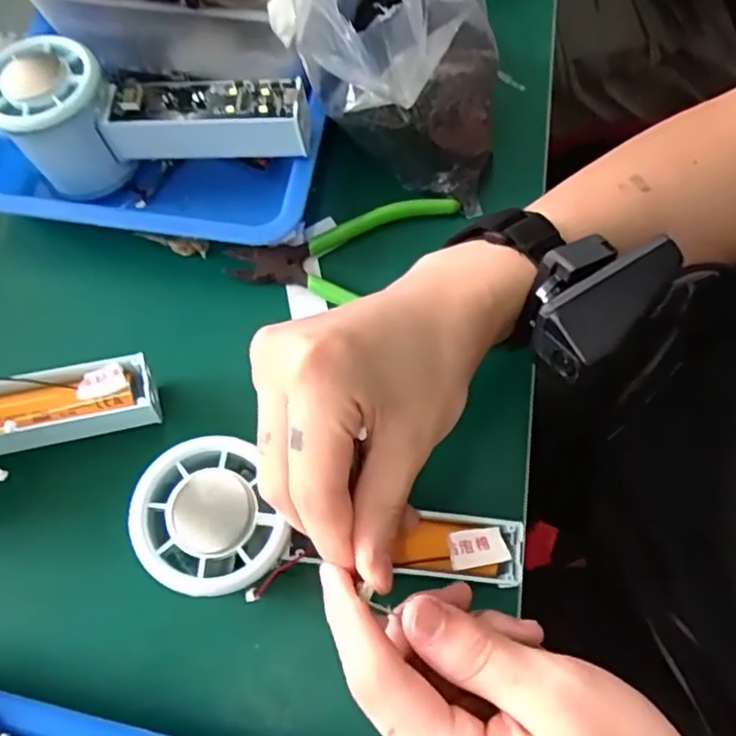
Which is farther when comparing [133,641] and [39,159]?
[39,159]

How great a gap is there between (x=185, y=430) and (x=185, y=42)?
210 mm

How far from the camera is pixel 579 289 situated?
0.805 feet

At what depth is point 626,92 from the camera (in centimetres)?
64.9

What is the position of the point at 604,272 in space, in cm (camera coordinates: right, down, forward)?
(9.2, -3.7, 24.9)

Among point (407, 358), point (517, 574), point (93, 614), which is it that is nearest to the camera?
point (407, 358)

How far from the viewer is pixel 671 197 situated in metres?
0.30

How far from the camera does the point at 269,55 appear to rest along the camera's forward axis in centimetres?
35.6

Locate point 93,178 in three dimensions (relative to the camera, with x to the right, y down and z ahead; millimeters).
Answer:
(-145, -100, 351)

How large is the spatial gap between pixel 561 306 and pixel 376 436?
0.280ft

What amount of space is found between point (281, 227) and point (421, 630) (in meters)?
0.20

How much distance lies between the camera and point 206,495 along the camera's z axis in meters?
0.24

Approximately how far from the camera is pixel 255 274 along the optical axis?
13.31 inches

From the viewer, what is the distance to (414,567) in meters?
0.26

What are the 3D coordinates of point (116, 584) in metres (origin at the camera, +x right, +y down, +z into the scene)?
(-0.111, 0.096, 0.291)

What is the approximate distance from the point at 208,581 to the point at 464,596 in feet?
0.32

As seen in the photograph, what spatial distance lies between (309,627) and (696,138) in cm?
29.7

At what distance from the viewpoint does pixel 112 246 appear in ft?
1.16

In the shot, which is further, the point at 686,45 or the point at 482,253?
the point at 686,45

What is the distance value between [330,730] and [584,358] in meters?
0.18

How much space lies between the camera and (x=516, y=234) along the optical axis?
0.27 meters

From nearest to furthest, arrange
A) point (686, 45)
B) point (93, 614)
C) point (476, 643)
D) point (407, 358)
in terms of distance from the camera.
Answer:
point (476, 643) < point (407, 358) < point (93, 614) < point (686, 45)

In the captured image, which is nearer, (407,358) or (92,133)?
(407,358)
